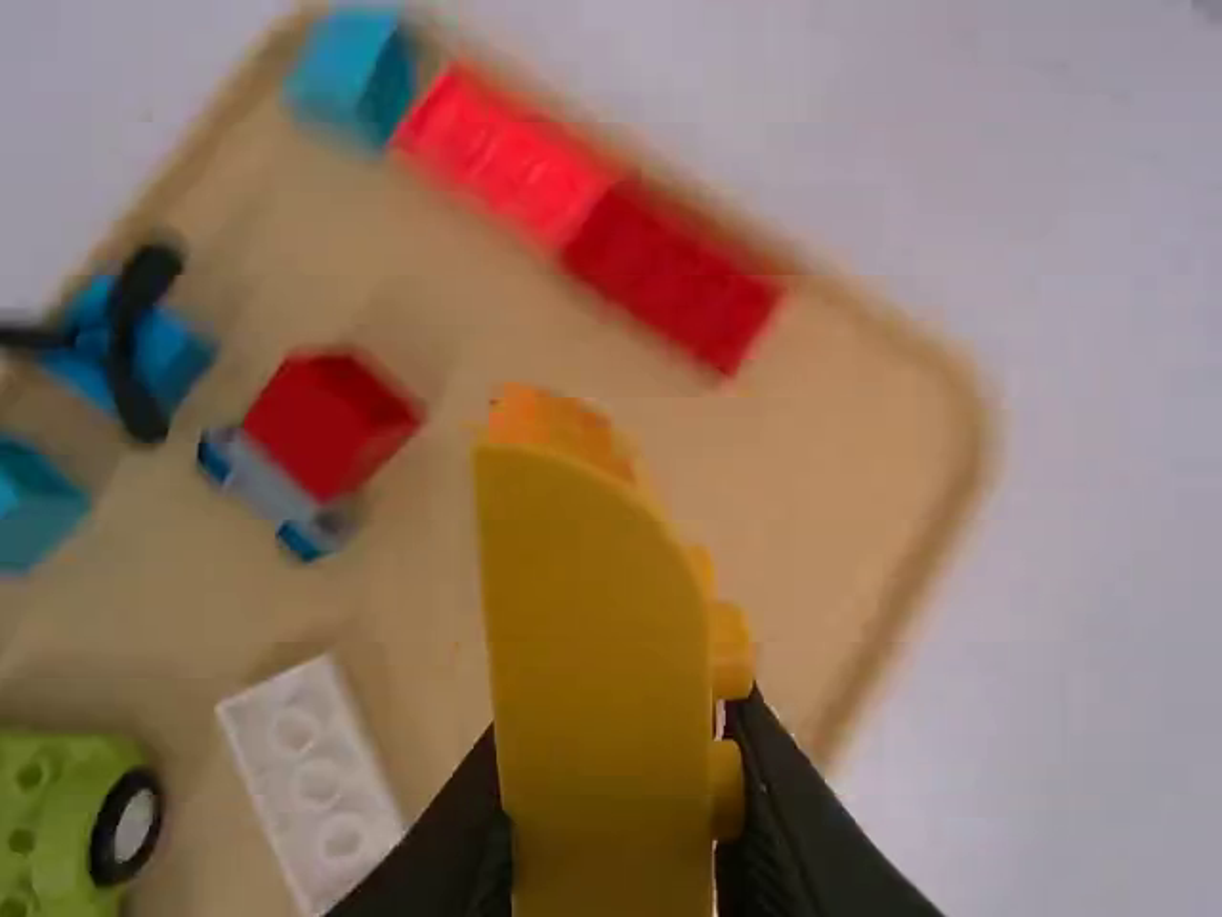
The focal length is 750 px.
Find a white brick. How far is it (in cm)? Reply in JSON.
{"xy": [310, 780], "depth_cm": 20.3}
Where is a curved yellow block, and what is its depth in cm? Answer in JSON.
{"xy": [583, 660], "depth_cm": 6.7}
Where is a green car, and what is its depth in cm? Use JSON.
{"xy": [58, 824], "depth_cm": 18.3}
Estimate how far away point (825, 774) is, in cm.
22.8
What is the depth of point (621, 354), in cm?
23.5
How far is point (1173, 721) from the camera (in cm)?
23.8
